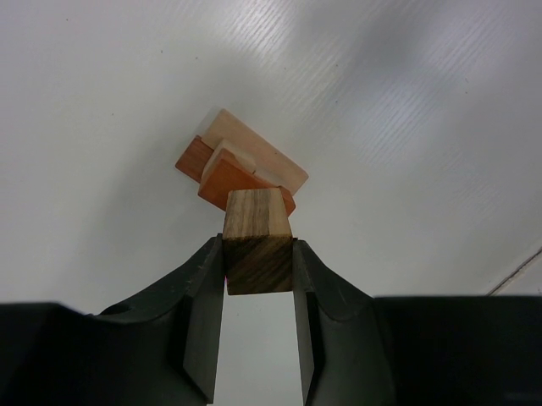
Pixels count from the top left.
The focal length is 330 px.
(1) the camera and the tan wooden bar at pixel 257,244 more than 0.3 m apart? It may not be in the frame, in which case answer 'none'.
Solution: No
(2) the depth at the spot at pixel 19,294? Round it.
Solution: 0.31 m
